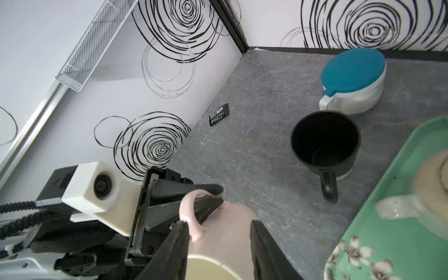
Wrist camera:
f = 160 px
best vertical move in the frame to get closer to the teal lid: up
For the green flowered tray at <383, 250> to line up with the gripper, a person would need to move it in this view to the left.
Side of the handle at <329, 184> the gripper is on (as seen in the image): left
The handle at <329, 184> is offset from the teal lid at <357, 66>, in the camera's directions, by 7.9cm left, 17.3cm down and 4.5cm back.
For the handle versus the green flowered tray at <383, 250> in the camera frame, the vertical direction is up.
